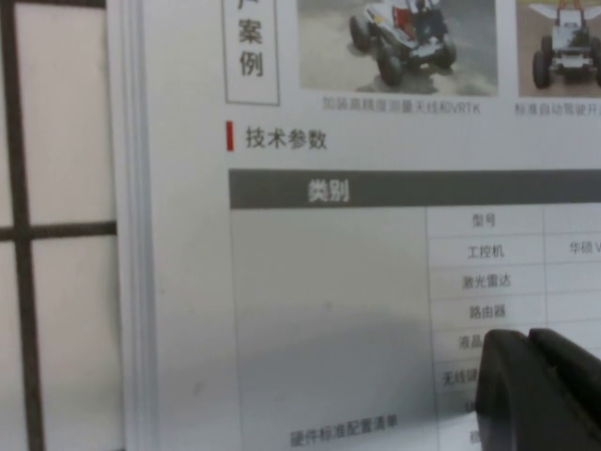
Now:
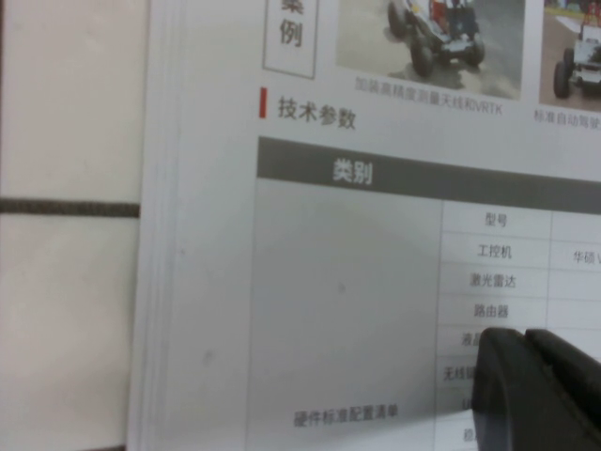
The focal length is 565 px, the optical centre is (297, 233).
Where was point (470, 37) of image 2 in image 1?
[439, 39]
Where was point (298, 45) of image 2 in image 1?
[259, 74]
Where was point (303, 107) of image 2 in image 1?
[271, 134]
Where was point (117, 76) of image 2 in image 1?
[84, 131]
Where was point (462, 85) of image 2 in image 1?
[435, 89]
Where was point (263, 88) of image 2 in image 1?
[228, 122]
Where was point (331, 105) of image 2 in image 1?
[299, 129]
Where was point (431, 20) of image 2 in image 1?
[396, 28]
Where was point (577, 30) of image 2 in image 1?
[554, 16]
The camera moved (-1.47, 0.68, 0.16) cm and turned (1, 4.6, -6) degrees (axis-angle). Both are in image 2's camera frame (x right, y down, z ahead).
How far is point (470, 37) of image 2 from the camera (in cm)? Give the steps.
Match in image 1: (439, 39)
Lens distortion: small
Without the rotation = (439, 39) rotated by (-1, -4.6, 6) degrees = (409, 66)
Shift in x = 409 − 470 = -61 px
Pixels from centre = 409 − 297 = 112 px
Depth = (focal length × move right − pixels from centre × move ahead) / shift = (565 × (-1.47) − 112 × 0.16) / (-61) = (-830.55 − 17.92) / (-61) = -848.47 / (-61) = 13.9 cm
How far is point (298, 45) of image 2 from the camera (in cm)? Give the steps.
Match in image 1: (259, 74)
Lens distortion: small
Without the rotation = (259, 74) rotated by (-1, -4.6, 6) degrees = (230, 78)
Shift in x = 230 − 298 = -68 px
Pixels from centre = 230 − 297 = -67 px
Depth = (focal length × move right − pixels from centre × move ahead) / shift = (565 × (-1.47) − (-67) × 0.16) / (-68) = (-830.55 − (-10.72)) / (-68) = -819.83 / (-68) = 12.1 cm
